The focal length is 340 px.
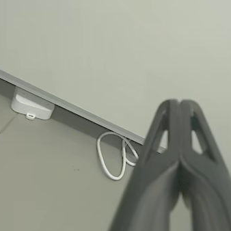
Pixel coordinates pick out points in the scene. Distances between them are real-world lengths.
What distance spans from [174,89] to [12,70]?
0.369 metres

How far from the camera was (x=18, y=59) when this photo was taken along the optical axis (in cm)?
79.2

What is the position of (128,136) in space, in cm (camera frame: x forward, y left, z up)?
(85.6, -3.4, -5.3)

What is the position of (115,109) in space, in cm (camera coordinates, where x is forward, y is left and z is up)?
(82.1, -0.2, 1.5)

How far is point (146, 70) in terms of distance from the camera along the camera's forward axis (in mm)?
746

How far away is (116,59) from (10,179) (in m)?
0.321

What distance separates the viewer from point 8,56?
79.3 centimetres

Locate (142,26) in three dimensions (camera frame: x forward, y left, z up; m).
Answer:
(0.690, -0.056, 0.186)

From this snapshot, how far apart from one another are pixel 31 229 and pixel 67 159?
19.0cm

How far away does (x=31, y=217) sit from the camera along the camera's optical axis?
67.9 centimetres

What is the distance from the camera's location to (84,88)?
80.2cm

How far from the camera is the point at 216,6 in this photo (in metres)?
0.634

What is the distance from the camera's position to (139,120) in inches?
32.53

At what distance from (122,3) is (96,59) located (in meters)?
0.141

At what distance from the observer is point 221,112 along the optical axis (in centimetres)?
77.0

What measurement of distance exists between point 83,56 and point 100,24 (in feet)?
0.287

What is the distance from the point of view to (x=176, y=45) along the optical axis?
699 mm

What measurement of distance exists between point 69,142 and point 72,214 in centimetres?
19.4
